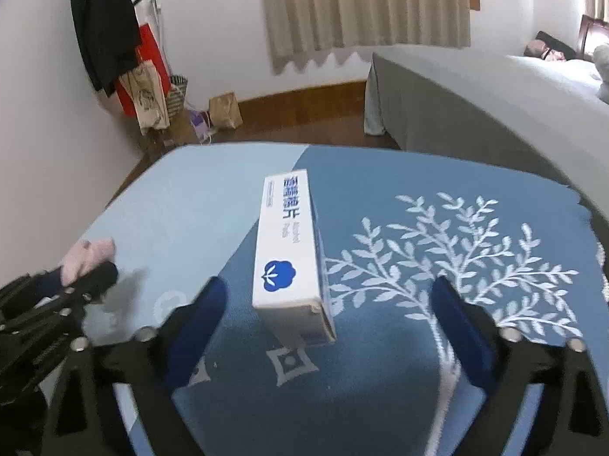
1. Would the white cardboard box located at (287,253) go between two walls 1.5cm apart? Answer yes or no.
no
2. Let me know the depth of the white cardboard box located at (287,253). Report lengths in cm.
about 12.9cm
